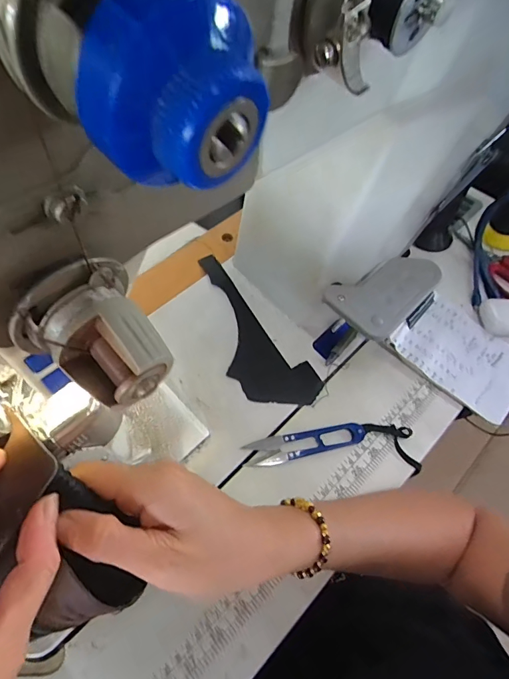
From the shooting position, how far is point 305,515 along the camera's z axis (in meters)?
0.255

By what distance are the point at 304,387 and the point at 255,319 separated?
3.68 inches

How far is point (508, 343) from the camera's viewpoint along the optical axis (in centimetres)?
48.6

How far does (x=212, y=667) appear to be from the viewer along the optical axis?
312mm

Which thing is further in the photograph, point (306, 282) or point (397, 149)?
point (306, 282)

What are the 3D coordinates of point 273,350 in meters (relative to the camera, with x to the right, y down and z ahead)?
(0.021, 0.012, 0.450)

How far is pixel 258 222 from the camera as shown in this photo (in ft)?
1.285

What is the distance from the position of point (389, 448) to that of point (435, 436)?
0.171ft

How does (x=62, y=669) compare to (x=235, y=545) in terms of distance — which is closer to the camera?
(x=235, y=545)

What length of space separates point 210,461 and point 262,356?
0.121 meters

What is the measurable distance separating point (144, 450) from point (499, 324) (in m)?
0.432

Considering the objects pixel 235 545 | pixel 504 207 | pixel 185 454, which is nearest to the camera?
pixel 235 545

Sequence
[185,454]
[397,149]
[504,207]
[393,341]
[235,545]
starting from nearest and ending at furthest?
[235,545]
[397,149]
[185,454]
[393,341]
[504,207]

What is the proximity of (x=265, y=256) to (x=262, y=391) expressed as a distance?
0.457 feet

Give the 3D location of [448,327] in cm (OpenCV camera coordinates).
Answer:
(22.9, -1.4, 48.7)

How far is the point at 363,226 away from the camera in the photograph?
316mm

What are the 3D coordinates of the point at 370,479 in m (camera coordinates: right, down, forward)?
(0.111, 0.134, 0.393)

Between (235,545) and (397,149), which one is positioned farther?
(397,149)

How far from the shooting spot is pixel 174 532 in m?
0.196

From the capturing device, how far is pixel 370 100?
0.814 ft

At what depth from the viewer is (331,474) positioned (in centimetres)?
39.3

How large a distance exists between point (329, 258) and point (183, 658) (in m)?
0.338

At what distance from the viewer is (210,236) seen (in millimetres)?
512
